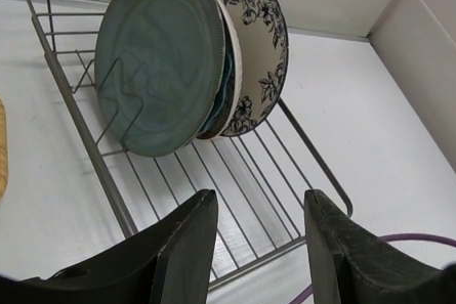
Prompt: Is the teal plate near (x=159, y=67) further left than the gripper is?
Response: Yes

Prompt: What's the range from the camera to the teal plate in centimeters?
Response: 46.3 cm

